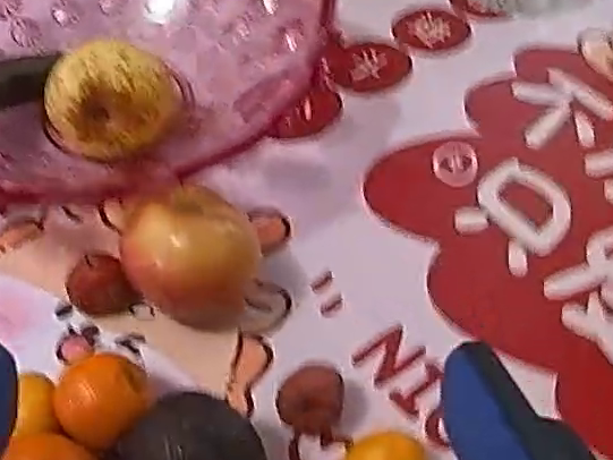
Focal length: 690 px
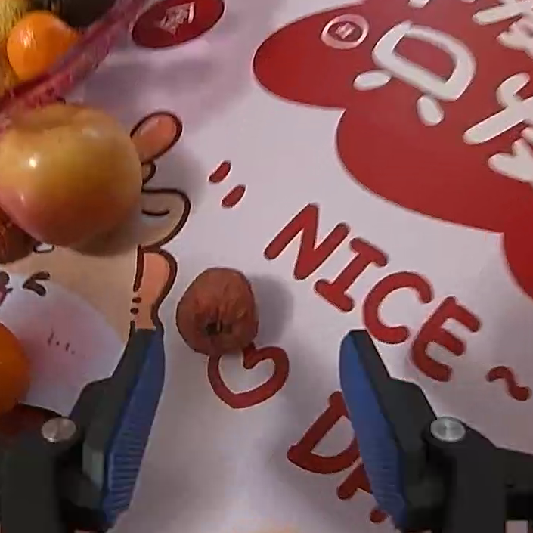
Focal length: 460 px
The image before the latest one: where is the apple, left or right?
Left.

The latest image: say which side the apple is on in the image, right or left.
Left.

